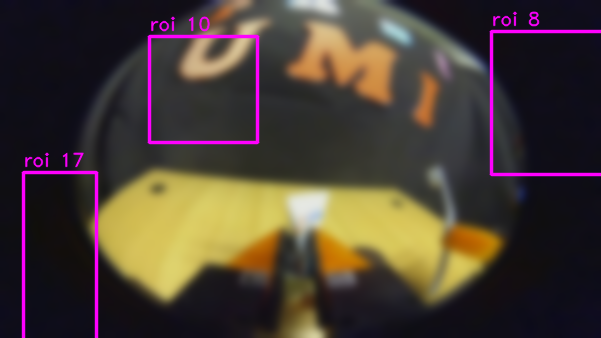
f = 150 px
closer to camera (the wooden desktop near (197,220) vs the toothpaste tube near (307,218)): toothpaste tube
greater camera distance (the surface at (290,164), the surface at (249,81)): surface at (290,164)
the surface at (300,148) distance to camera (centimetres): 49.8
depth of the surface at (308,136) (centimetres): 48.1
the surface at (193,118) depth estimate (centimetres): 38.2
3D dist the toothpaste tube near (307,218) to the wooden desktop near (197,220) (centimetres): 30.7
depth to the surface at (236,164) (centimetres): 49.1
